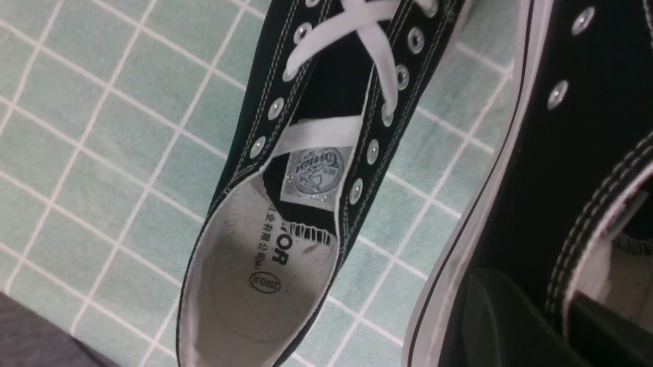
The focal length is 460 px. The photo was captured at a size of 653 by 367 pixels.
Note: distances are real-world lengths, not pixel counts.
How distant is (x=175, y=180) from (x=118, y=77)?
0.068 m

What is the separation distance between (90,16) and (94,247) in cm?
13.7

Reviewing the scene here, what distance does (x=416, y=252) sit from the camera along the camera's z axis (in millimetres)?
261

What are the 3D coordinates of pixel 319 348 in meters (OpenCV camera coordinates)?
(-0.006, 0.093, 0.270)

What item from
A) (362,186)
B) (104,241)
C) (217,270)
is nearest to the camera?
(362,186)

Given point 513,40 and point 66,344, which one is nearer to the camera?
point 513,40

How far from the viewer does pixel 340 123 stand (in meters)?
0.178

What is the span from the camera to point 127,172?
0.899 feet

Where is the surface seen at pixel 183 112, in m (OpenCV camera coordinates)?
(-0.085, -0.045, 0.269)

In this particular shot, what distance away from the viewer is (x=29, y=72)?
0.275m

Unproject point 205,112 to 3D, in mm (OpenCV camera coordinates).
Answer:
(-71, -44, 268)

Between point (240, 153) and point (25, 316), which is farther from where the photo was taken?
point (25, 316)

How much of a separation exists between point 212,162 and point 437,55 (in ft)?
0.453

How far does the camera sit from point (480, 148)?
0.255 metres

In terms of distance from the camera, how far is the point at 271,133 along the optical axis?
0.180 meters

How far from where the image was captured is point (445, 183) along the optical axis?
258 millimetres

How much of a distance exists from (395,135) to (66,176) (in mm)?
202

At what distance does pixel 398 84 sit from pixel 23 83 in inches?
9.00

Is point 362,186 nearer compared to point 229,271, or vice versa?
point 362,186

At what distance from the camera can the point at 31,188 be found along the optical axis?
0.280 meters

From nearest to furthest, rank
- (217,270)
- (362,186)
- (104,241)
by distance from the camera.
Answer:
(362,186) < (217,270) < (104,241)

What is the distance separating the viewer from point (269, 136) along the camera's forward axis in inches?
7.10
